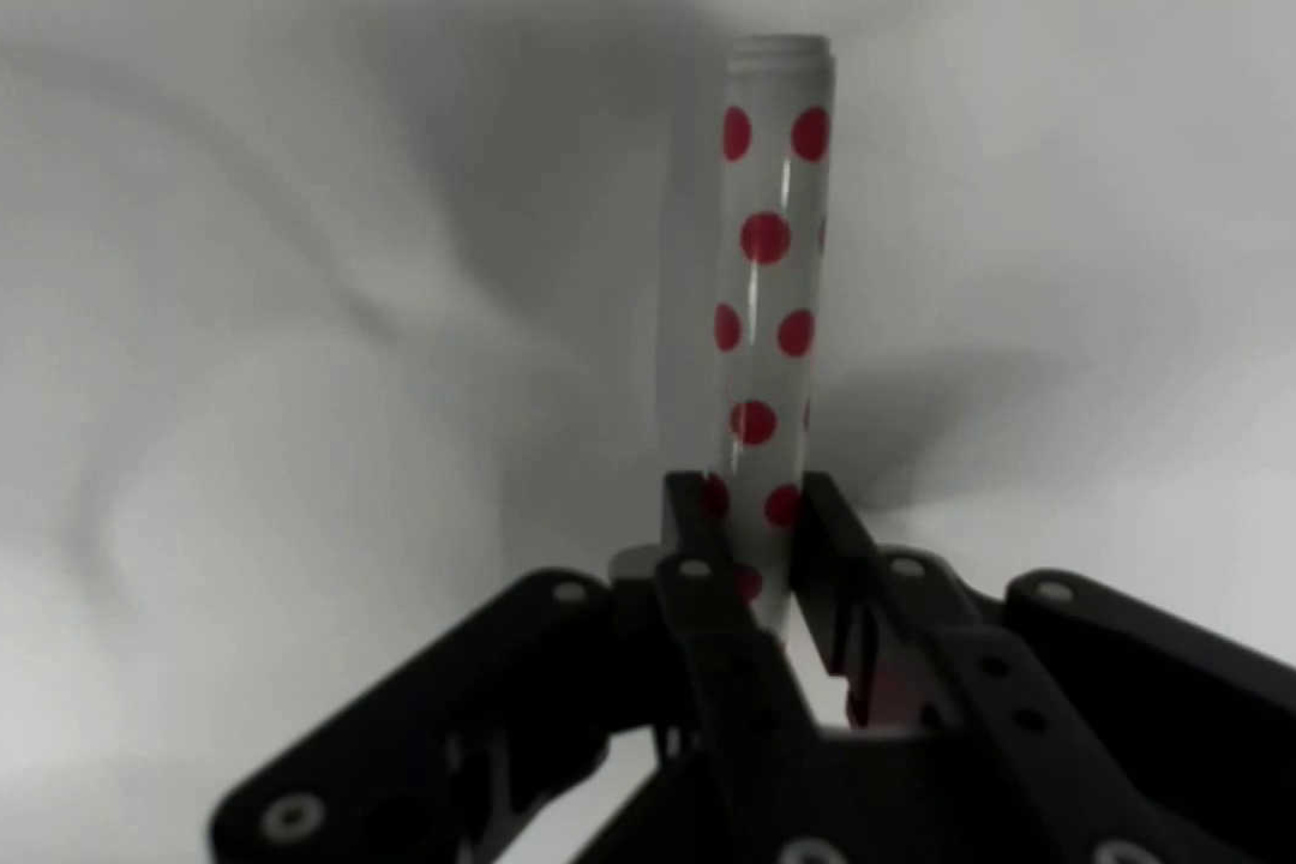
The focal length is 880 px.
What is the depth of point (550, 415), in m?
0.178
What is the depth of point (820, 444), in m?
0.177
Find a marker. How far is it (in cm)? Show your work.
Position in the image: (772, 277)
Edges: (714, 328), (814, 334)
Size in pixels = √((814 − 714)² + (334 − 328)²) = 100 px
Real size ≈ 1.6 cm
Depth = focal length × real size ÷ size in pixels = 880 × 1.6 ÷ 100 = 14.1 cm
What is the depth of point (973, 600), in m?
0.129
